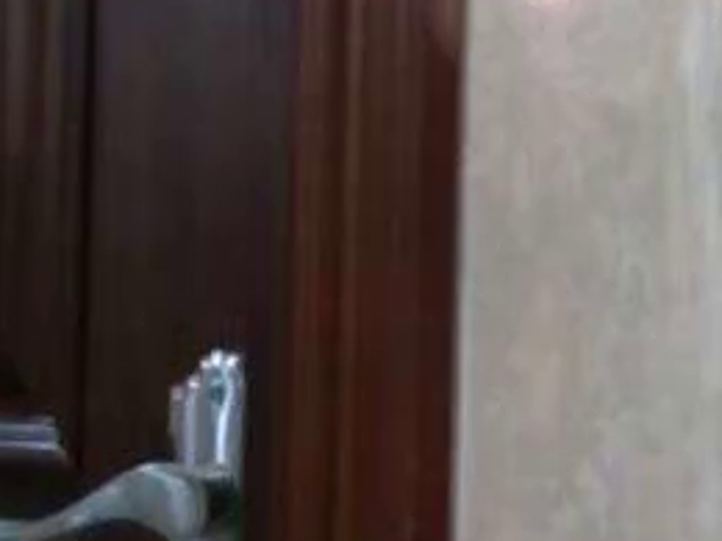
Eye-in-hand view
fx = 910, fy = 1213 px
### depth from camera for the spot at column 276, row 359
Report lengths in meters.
0.30

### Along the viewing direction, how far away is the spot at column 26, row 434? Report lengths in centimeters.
43

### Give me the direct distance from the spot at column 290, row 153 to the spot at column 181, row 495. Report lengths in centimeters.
12

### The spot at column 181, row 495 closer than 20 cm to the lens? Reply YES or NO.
NO

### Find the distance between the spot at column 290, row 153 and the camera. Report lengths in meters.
0.30

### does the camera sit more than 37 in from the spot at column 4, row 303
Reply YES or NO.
NO

